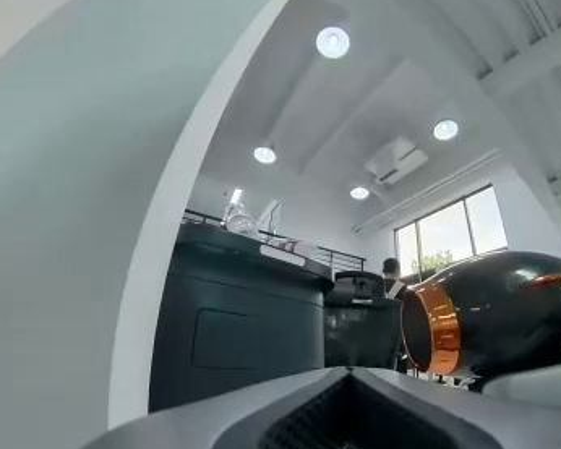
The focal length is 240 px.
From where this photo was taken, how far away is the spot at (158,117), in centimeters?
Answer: Close to 18.8 cm.
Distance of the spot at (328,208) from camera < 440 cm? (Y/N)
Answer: N
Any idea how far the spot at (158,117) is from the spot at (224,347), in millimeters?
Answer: Somewhere around 462 mm.
